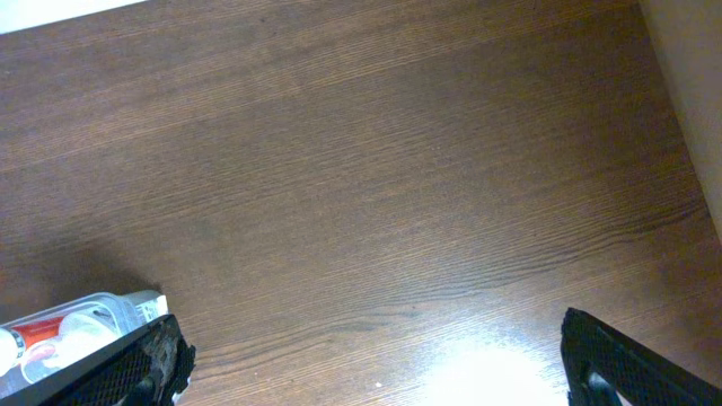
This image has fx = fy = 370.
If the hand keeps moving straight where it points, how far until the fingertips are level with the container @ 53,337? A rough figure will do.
Approx. 13 centimeters.

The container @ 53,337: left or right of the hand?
It's left for the container @ 53,337.

